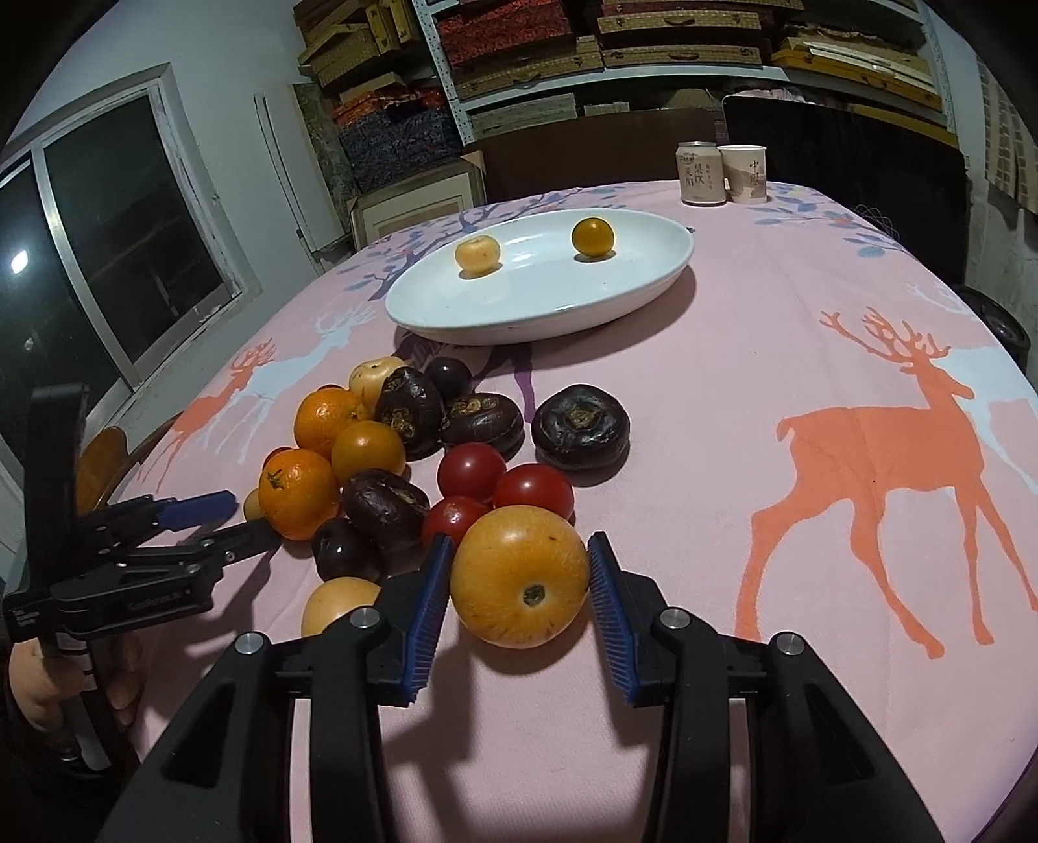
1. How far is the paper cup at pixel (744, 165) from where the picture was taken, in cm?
About 37.5 centimeters
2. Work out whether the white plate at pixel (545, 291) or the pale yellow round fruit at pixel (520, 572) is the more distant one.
The white plate
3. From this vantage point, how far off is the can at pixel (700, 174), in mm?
About 402 millimeters
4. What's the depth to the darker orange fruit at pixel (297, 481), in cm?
About 16.7 centimeters
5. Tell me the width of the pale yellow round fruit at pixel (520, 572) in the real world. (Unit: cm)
About 4.0 centimeters
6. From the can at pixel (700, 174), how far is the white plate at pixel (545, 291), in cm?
About 33.3 centimeters
